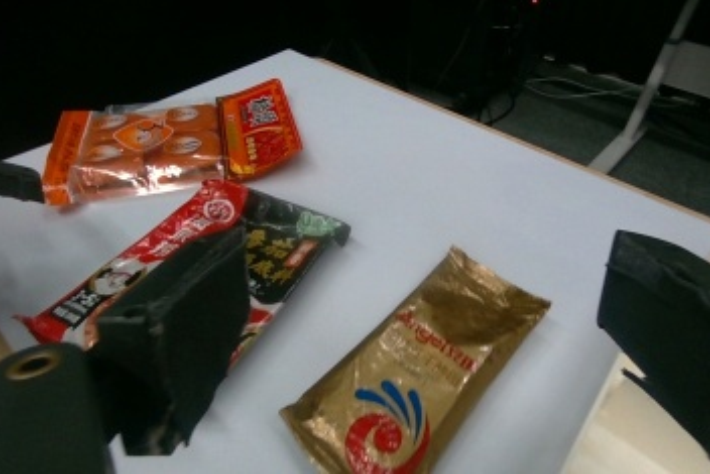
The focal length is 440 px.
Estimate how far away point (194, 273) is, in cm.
7.3
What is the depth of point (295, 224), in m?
0.388
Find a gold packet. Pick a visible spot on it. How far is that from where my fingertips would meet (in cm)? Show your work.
Where the fingertips would meet: at (414, 257), depth ≈ 11.2 cm
Gold packet: at (374, 420), depth ≈ 26.6 cm
Ahead = object depth − fingertip depth = 26.6 − 11.2 = 15.4 cm
Right of the fingertips ≈ -1.2 cm
Down from the fingertips ≈ 10.8 cm
Total distance = √(ahead² + right² + down²) = √(15.4² + (-1.2)² + 10.8²) = 18.8 cm
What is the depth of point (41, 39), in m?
0.893
